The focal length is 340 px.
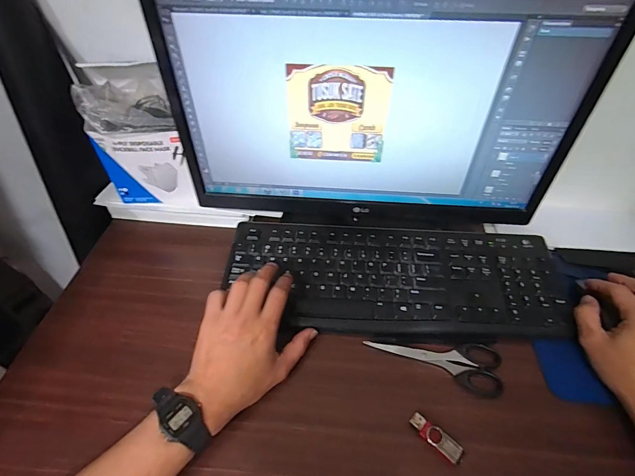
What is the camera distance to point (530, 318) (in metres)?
0.418

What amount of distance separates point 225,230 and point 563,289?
0.484 metres

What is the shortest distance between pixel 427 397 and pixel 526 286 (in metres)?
0.193

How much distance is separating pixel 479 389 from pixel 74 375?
449 millimetres

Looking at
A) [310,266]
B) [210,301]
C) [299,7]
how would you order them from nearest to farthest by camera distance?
[299,7] → [210,301] → [310,266]

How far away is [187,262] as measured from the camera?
513 millimetres

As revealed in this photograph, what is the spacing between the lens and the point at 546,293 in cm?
43.7

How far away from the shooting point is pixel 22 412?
0.365 metres

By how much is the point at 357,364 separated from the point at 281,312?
0.115 metres

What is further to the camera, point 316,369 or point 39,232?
point 39,232

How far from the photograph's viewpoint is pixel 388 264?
1.525ft

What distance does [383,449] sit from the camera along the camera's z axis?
0.347 meters

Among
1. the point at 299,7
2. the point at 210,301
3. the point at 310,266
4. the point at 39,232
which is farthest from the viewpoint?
the point at 39,232

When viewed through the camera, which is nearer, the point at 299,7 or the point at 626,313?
the point at 299,7

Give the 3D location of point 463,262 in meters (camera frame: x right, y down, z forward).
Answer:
(0.198, 0.033, 0.464)

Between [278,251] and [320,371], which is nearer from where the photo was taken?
[320,371]

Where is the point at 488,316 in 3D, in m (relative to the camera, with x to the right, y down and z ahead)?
(0.208, 0.095, 0.421)

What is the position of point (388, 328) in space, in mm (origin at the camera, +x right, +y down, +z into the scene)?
(86, 109, 419)

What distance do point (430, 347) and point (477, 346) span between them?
0.181 feet

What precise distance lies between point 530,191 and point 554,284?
0.132 m

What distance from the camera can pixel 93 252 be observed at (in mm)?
519

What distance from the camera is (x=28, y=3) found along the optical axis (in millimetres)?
404

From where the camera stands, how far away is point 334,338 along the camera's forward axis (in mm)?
417
